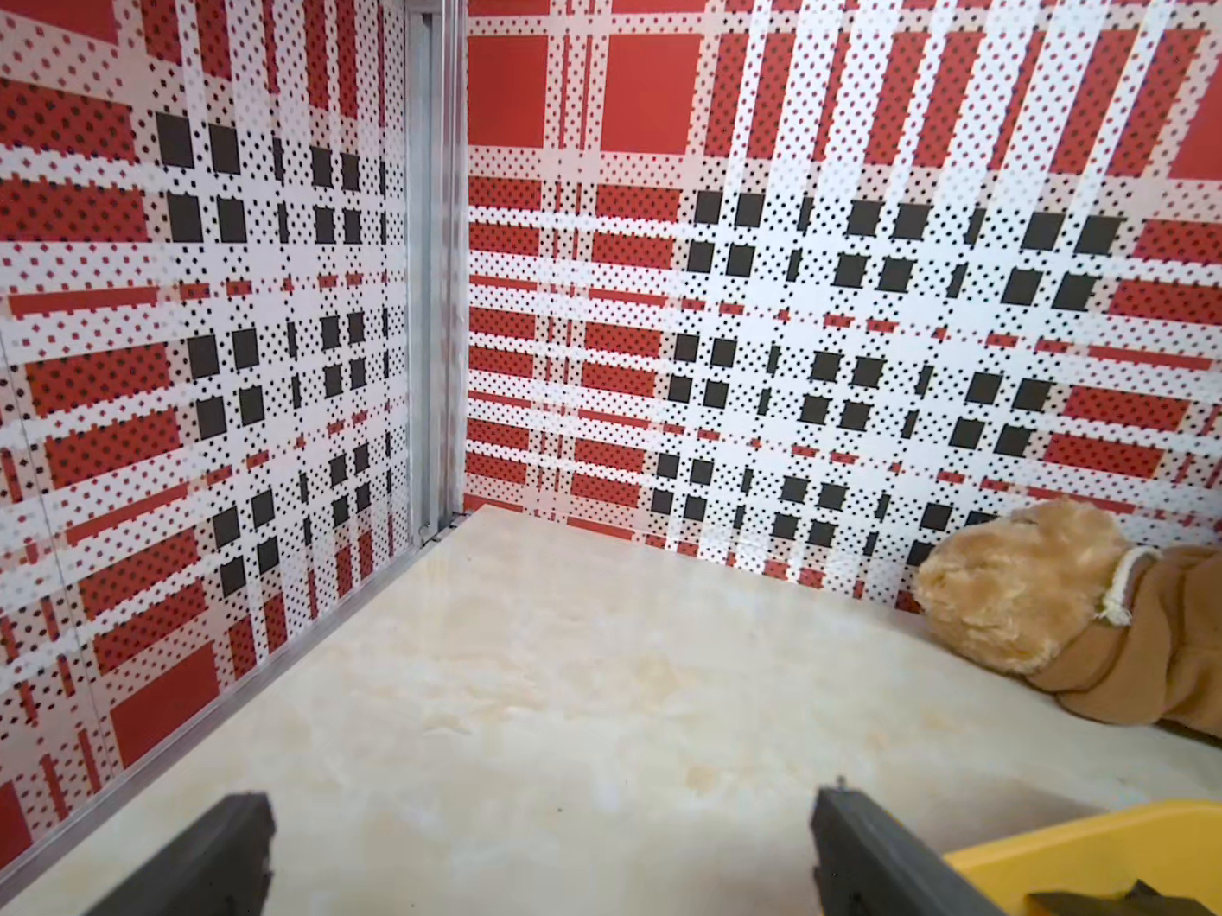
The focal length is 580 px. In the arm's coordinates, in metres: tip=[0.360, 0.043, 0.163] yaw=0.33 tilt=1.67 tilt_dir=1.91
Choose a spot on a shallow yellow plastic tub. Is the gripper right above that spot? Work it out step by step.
Shallow yellow plastic tub: pixel (1200, 863)
Where the gripper would land: below the image
Gap right in the image ≈ 0.280 m
Gap up in the image ≈ 0.098 m
Image right, in the arm's axes = (cos(yaw), sin(yaw)) = (cos(0.33), sin(0.33)) = (0.946, 0.324)
Image up, in the arm's axes = (-sin(yaw), cos(yaw)) = (-0.324, 0.946)
Move = gap right × image right + gap up × image up = 0.280 × (0.946, 0.324) + 0.098 × (-0.324, 0.946) = (0.233, 0.183) m
New position = tip + move = (0.360, 0.043) + (0.233, 0.183) = (0.593, 0.226) m
Distance to move = √(0.233² + 0.183²) = 0.296 m
Lined up (within 0.02 m)? 0.296 ≥ 0.02, so no
